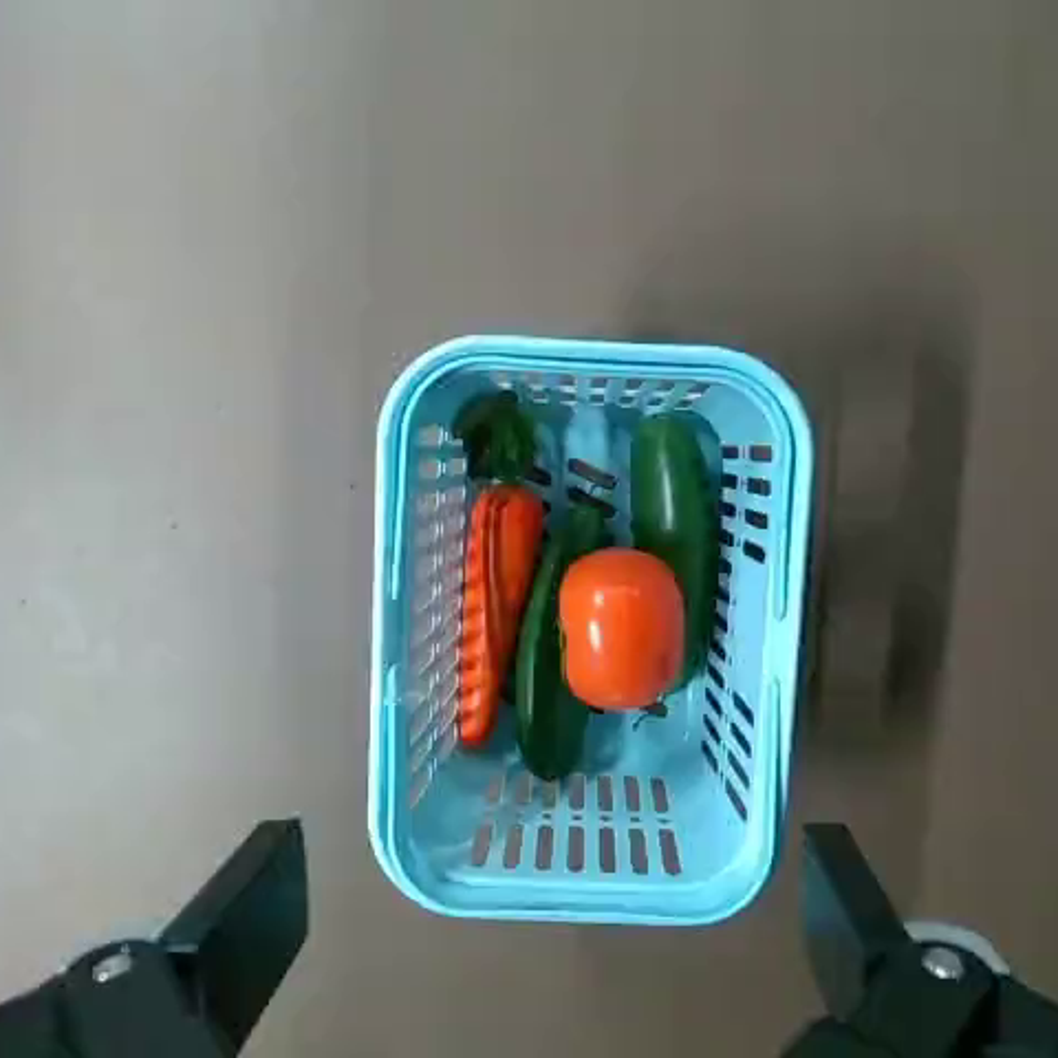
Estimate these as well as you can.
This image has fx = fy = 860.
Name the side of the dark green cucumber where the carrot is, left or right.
left
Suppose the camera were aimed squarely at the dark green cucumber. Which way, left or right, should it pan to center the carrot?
left
